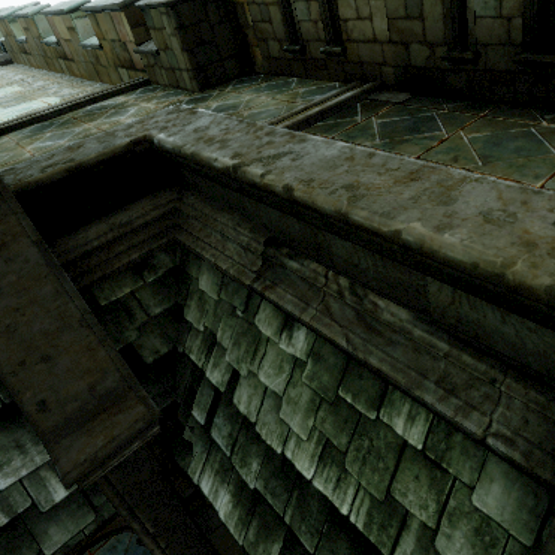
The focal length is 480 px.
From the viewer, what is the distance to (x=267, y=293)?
12.9 ft

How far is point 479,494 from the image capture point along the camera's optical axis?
247 cm

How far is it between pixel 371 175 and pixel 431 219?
70cm

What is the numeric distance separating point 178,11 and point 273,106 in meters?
2.60

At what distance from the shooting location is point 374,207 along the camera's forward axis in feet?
8.74

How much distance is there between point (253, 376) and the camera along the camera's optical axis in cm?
398

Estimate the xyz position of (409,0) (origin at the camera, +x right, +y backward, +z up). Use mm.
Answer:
(1580, -5237, 3345)

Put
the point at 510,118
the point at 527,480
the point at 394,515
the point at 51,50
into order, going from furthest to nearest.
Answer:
the point at 51,50
the point at 510,118
the point at 394,515
the point at 527,480

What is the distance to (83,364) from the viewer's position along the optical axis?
4092mm

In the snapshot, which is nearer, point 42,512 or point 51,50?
point 42,512

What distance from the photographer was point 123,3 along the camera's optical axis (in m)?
9.11

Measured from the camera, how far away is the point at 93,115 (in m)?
8.70

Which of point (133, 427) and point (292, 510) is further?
point (133, 427)

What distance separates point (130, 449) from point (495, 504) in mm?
2602

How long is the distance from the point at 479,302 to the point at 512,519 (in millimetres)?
1041

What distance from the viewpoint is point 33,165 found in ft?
16.1

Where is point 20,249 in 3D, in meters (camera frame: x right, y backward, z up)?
(-1.99, -4.17, 0.26)

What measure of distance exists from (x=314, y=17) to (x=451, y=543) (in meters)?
6.70

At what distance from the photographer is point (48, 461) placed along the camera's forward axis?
14.7ft

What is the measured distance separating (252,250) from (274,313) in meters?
0.60

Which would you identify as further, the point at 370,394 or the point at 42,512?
the point at 42,512

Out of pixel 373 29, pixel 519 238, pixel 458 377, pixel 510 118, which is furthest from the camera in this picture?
pixel 373 29

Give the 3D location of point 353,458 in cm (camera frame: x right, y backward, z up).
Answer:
(50, -312, -111)
